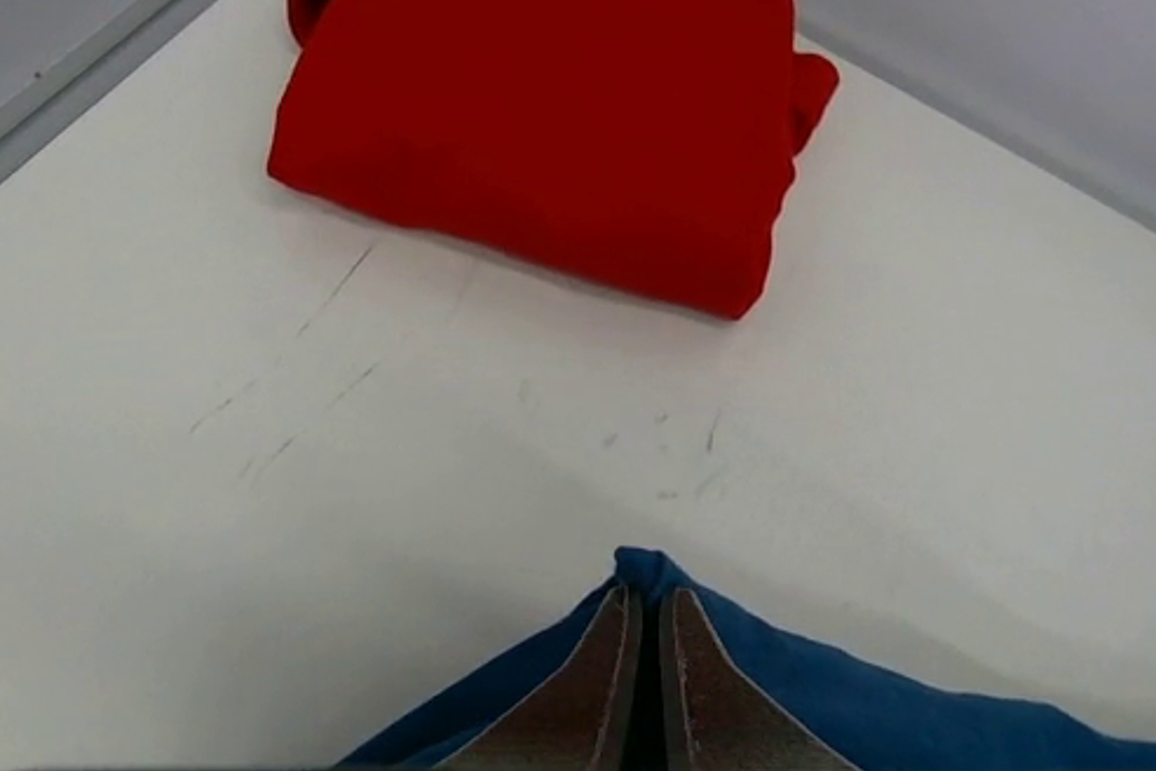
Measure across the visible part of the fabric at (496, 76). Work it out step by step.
Real size ≈ 20.1 cm
Edge pixels: (289, 19), (791, 159)
Size in pixels = √((791 − 289)² + (159 − 19)²) = 521 px
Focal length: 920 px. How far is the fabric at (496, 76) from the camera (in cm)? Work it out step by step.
Distance from the camera = focal length × real size / size in pixels = 920 × 20.1 / 521 = 35.5 cm
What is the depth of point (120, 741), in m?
0.258
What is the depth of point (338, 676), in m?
0.278
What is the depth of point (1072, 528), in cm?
36.1
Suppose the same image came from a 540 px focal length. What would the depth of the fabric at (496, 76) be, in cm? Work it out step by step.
Distance from the camera = focal length × real size / size in pixels = 540 × 20.1 / 521 = 20.8 cm
